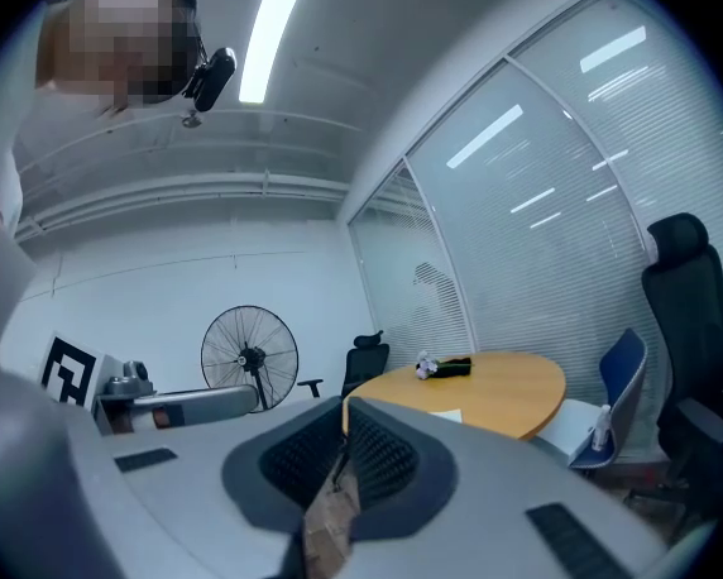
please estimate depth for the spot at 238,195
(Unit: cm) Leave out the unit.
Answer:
171.0
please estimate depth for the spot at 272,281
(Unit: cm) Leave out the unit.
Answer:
193.2
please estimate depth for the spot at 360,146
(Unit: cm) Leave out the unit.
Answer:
194.2
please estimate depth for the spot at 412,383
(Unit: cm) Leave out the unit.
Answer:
89.9
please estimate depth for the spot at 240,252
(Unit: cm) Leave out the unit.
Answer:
187.6
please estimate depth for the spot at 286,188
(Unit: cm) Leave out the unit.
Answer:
193.0
